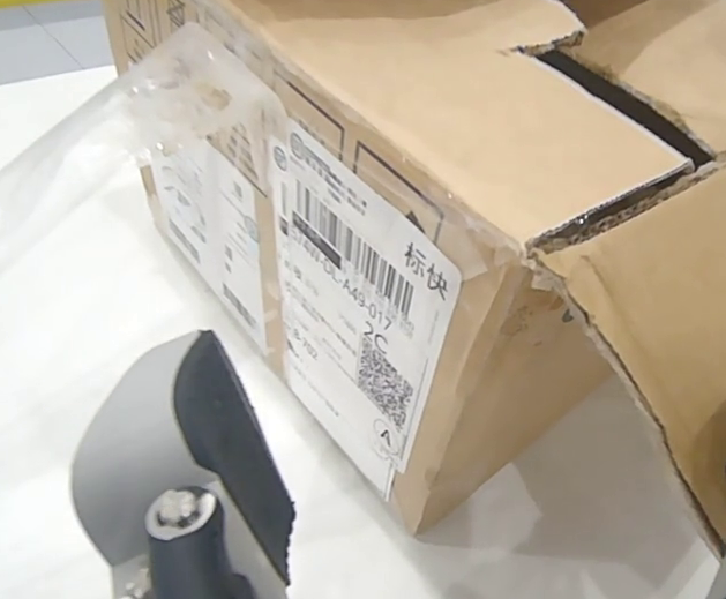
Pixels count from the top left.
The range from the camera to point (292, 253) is 0.21 m.
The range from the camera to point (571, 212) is 0.13 m.
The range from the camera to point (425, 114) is 0.15 m.
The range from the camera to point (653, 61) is 0.26 m.
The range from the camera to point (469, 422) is 0.18 m.
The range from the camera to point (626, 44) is 0.27 m.
